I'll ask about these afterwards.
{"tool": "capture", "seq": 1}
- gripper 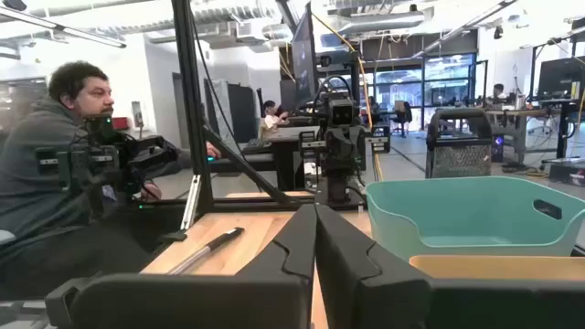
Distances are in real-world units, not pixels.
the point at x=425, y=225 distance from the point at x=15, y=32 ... 5.88 meters
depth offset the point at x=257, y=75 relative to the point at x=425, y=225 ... 4.74 meters
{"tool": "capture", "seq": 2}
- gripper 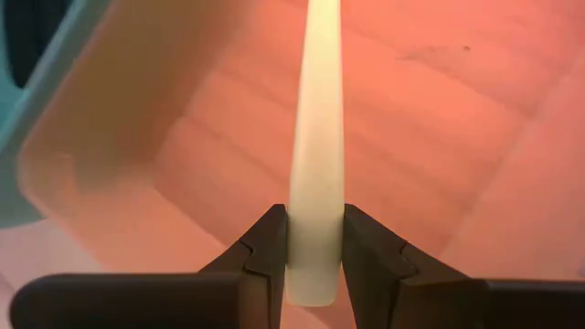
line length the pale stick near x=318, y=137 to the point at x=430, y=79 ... 0.09 meters
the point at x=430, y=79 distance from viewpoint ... 0.15 meters
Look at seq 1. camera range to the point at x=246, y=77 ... 5.27 meters
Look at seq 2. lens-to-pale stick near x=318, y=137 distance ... 0.10 meters
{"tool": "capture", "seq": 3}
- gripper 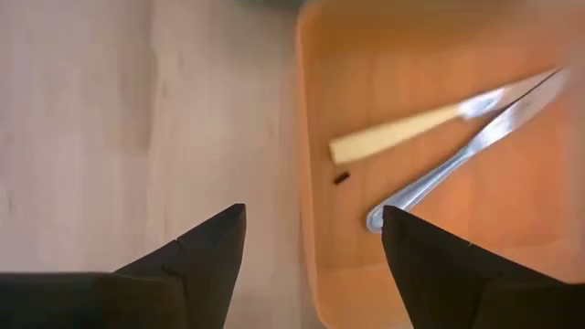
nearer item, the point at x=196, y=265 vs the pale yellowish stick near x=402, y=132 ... the point at x=196, y=265
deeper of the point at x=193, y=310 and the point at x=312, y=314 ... the point at x=312, y=314
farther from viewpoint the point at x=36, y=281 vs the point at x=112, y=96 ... the point at x=112, y=96
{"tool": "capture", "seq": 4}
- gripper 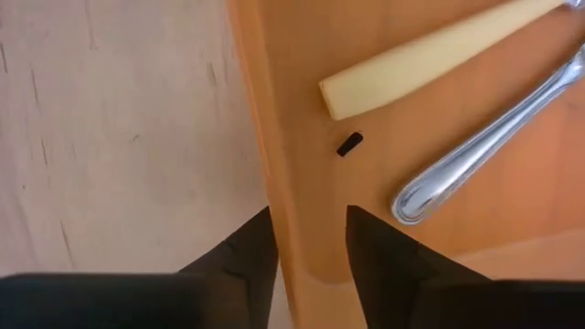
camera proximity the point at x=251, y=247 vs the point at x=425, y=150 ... the point at x=251, y=247
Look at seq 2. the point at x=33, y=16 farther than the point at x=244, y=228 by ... 0.04 meters
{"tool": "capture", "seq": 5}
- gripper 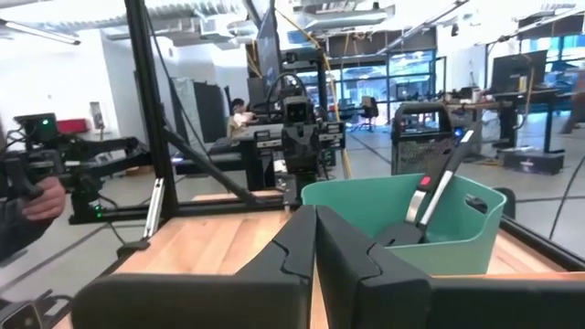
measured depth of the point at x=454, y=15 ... 4.87 meters
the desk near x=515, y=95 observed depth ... 3.63 meters
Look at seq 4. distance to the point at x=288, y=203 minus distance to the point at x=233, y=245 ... 0.06 meters
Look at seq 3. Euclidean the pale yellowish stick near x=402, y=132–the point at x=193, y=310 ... 0.21 meters
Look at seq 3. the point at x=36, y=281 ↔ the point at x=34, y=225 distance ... 0.22 meters
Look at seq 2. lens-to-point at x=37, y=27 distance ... 0.21 meters
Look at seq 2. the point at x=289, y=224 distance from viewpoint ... 0.09 meters
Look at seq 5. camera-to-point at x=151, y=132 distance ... 0.73 meters
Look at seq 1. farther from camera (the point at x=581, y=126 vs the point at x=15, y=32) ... the point at x=15, y=32
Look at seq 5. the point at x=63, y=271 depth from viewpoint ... 0.56 meters
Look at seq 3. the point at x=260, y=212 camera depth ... 0.22 meters
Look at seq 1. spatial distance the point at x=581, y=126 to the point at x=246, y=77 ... 4.72 meters
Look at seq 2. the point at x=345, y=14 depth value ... 0.17 meters
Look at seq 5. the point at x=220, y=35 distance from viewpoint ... 4.85 meters
